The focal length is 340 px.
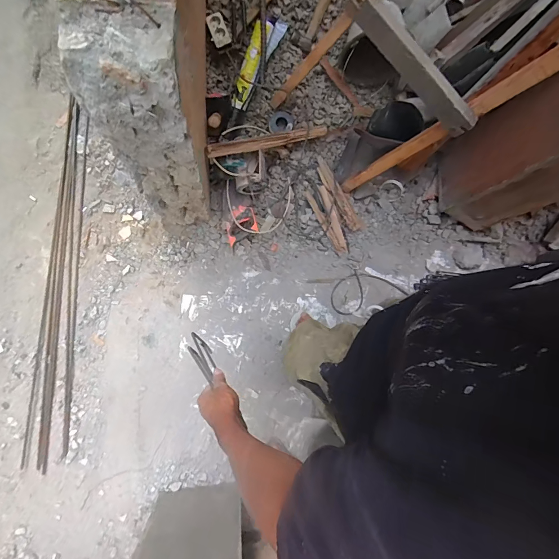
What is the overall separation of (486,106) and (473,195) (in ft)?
1.524

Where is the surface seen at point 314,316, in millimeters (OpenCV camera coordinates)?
(136, 141, 1371)

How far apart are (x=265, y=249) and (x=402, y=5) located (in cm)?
107.3

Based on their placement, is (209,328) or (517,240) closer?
(209,328)

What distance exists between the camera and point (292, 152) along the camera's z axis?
1296 millimetres

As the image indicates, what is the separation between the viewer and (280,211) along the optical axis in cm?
132.8

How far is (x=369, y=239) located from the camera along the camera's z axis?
1418mm

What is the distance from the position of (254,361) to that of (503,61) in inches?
48.81

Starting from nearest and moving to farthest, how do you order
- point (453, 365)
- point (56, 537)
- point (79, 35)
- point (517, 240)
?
point (453, 365), point (79, 35), point (56, 537), point (517, 240)

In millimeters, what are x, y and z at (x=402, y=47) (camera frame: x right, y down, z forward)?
(300, -572, 830)

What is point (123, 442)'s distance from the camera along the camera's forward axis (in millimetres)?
1249

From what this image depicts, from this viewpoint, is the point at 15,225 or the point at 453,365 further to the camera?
the point at 15,225

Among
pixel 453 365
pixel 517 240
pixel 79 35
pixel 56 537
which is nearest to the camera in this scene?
pixel 453 365

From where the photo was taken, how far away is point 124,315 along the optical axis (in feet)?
4.239

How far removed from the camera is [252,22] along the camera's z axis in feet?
3.658

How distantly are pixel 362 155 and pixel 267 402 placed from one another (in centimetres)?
106.7

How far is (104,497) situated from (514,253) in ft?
6.219

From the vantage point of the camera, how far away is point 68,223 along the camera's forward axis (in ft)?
4.491

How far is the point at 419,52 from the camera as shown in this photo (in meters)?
0.827

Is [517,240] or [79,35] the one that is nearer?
[79,35]

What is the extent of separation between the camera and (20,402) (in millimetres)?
1260

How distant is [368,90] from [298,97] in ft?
0.925

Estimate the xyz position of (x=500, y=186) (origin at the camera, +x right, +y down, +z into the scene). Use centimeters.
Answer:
(76.0, -32.6, 121.2)
